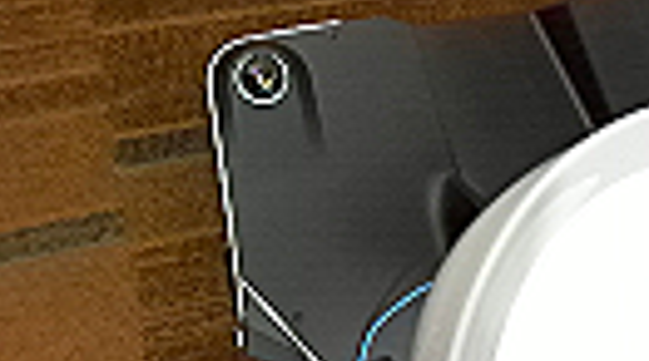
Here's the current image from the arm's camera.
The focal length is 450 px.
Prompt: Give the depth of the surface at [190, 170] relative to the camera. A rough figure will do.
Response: 72 cm

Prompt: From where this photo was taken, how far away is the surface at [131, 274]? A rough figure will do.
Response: 69 cm

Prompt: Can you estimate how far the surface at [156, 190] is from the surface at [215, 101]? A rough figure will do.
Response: 31 cm

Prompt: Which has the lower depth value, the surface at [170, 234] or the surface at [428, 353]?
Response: the surface at [428, 353]

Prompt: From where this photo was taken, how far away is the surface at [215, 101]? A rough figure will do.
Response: 46 cm

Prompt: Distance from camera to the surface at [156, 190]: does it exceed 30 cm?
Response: yes

